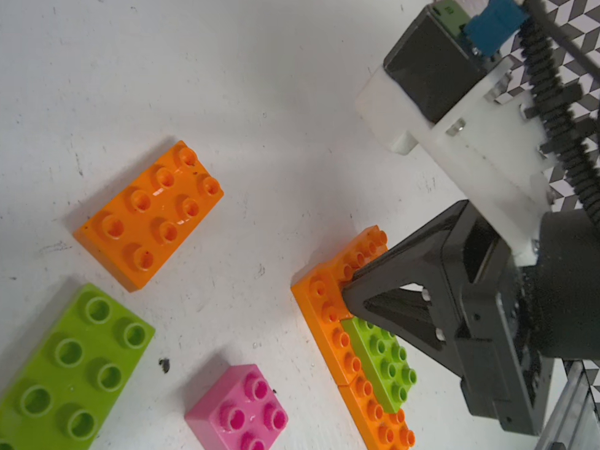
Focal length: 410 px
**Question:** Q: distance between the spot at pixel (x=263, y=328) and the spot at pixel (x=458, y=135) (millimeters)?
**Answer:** 128

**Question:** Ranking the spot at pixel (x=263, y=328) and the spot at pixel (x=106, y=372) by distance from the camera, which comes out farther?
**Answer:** spot at pixel (x=263, y=328)

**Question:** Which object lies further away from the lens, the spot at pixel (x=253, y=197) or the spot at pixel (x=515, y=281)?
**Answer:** spot at pixel (x=253, y=197)

